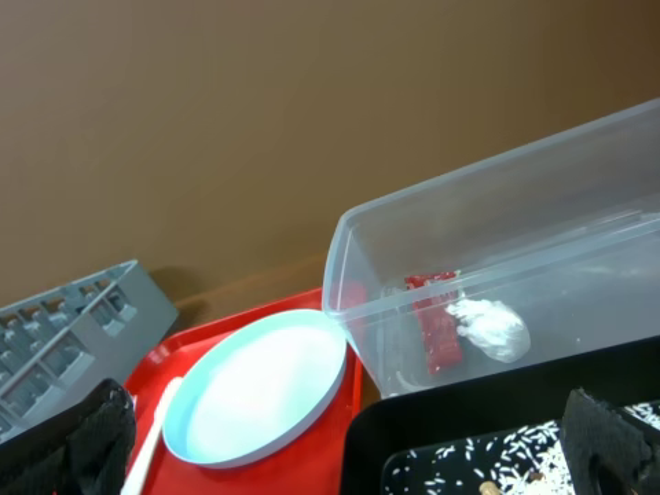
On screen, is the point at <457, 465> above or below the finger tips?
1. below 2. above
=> 1.
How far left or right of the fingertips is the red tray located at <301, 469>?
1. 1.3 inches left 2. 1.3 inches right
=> 1.
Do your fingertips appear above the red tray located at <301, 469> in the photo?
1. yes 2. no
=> 1.
